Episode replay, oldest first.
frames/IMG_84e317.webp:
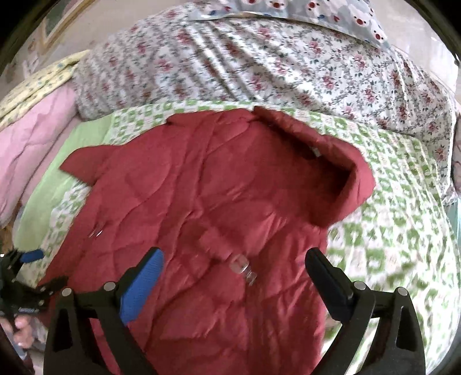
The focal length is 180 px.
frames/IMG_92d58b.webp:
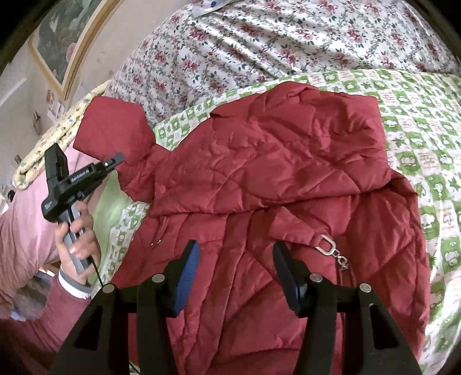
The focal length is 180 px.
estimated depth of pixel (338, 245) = 15.3 cm
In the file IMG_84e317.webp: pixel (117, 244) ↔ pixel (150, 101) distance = 48.3 cm
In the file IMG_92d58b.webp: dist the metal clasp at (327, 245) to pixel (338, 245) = 1.3 cm
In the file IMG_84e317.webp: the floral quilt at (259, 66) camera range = 37.6 cm
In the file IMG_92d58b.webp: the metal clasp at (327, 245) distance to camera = 15.8 cm
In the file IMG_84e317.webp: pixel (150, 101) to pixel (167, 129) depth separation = 13.5 cm
